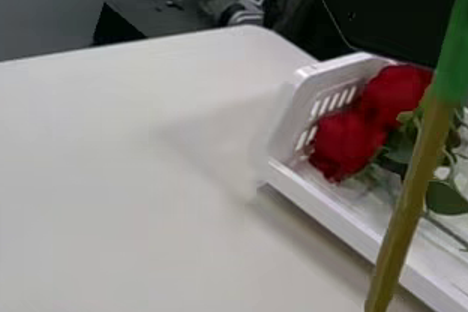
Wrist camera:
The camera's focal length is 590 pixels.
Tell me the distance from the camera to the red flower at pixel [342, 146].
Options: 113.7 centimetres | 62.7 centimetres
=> 62.7 centimetres
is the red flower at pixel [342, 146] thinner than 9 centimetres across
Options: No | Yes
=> Yes
